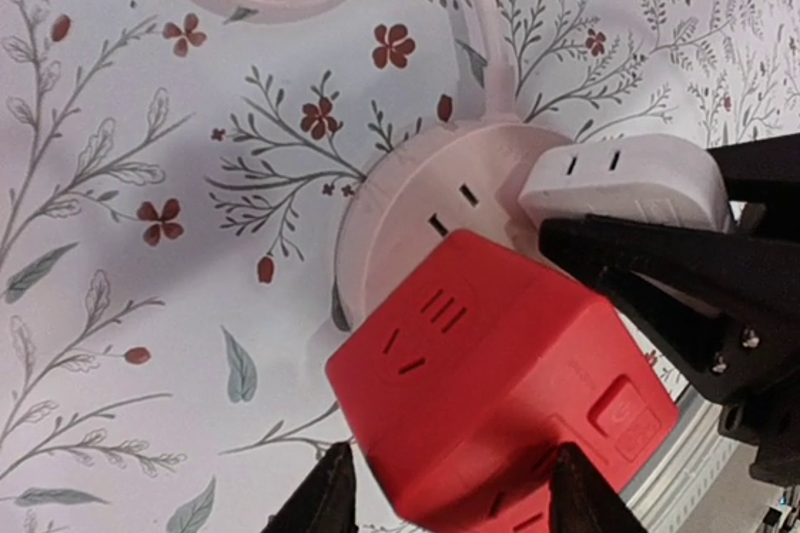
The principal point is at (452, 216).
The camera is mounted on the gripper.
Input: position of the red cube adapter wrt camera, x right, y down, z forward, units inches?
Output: (0.3, 1.1, 3.6)
